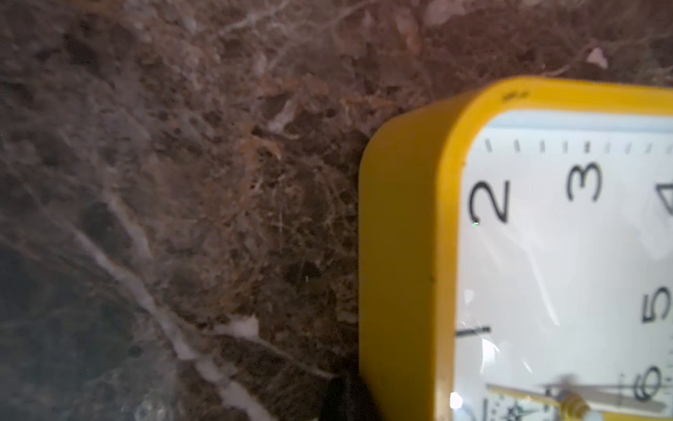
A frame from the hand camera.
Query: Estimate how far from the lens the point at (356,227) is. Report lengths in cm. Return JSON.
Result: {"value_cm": 9.2}
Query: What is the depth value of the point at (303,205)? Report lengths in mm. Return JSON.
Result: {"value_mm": 88}
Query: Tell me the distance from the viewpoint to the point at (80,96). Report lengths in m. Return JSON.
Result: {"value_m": 0.074}
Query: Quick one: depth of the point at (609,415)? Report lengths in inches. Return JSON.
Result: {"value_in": 3.9}
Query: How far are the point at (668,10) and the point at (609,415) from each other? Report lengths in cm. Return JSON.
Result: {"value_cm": 13.5}
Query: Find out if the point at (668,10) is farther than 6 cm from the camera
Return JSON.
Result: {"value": true}
